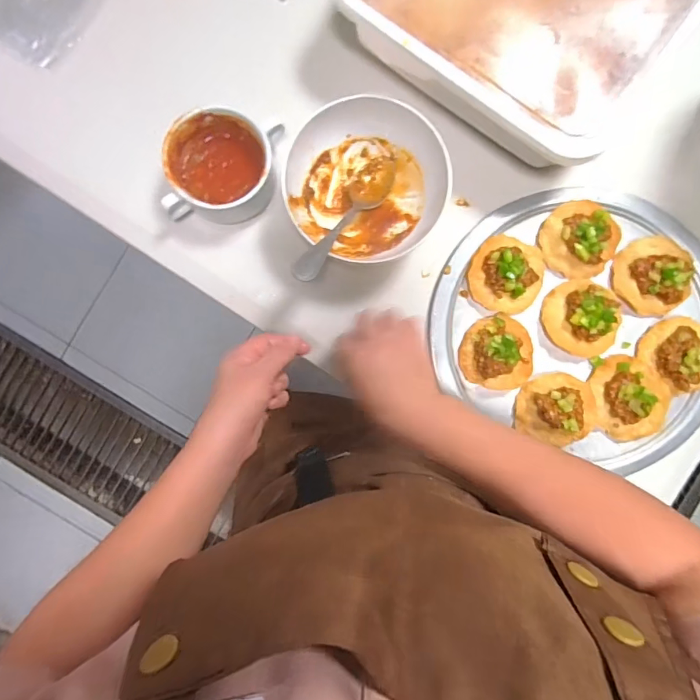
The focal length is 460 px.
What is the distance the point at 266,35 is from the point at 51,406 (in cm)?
125.6

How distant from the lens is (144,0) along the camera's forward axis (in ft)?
1.71

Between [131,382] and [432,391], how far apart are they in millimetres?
1159

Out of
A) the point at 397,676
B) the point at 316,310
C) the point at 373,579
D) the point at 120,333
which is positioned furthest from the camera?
the point at 120,333

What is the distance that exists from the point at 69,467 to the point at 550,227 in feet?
4.63

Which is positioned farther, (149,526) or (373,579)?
(149,526)

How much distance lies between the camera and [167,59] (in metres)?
0.52

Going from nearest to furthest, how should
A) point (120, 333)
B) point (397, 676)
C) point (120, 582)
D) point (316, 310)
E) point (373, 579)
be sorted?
point (397, 676)
point (373, 579)
point (120, 582)
point (316, 310)
point (120, 333)

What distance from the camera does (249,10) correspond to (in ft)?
1.72

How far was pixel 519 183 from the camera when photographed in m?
0.52

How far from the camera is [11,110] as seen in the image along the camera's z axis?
50.3cm

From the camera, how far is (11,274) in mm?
1313

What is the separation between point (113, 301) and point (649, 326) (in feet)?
4.21

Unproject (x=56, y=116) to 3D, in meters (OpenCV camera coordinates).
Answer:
(-0.324, -0.258, 0.509)

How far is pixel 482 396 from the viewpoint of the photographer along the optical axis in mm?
505

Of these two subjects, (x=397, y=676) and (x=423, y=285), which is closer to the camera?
(x=397, y=676)

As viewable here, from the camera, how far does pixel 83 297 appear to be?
131.6cm

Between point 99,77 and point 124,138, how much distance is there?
2.95 inches

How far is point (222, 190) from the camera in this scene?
49.2cm

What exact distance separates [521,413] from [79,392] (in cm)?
128.7

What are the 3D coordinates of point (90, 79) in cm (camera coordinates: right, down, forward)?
(-29.1, -30.3, 51.6)

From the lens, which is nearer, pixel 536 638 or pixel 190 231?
pixel 536 638

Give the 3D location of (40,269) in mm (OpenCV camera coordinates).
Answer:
(-875, -228, 1306)
